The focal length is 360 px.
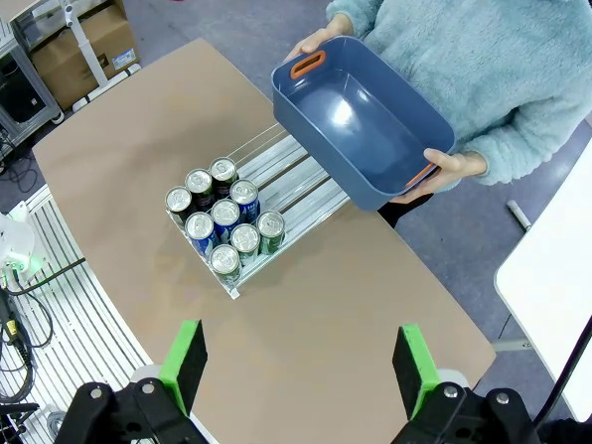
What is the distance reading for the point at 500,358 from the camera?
1608mm

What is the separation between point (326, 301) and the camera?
736 mm

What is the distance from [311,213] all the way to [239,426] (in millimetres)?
482

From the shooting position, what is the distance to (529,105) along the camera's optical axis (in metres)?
0.510

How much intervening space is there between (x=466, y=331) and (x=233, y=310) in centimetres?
52.9

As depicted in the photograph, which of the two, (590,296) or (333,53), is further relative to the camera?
(590,296)

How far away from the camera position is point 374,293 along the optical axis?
0.750 m

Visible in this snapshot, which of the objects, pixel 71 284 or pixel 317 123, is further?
pixel 71 284

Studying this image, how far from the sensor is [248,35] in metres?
2.068

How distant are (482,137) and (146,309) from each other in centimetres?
75.2

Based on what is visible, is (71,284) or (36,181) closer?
(71,284)

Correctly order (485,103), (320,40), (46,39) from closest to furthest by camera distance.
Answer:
(485,103) < (320,40) < (46,39)

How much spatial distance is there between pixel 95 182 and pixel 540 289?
1.177 metres

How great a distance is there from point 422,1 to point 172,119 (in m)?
0.643

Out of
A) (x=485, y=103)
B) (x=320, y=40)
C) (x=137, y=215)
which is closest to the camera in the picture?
(x=485, y=103)

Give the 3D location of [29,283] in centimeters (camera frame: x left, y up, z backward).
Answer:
(74.7, -16.6, -79.6)

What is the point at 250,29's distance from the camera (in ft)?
6.844

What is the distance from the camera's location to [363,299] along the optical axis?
74.4cm

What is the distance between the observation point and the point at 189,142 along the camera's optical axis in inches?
32.77

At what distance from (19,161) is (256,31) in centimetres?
169.5

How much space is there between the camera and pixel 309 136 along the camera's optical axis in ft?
1.846

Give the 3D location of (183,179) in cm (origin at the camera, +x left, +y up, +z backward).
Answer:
(26.1, 10.0, -79.9)

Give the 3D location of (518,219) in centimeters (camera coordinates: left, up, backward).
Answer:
(-132.8, 2.7, -186.1)
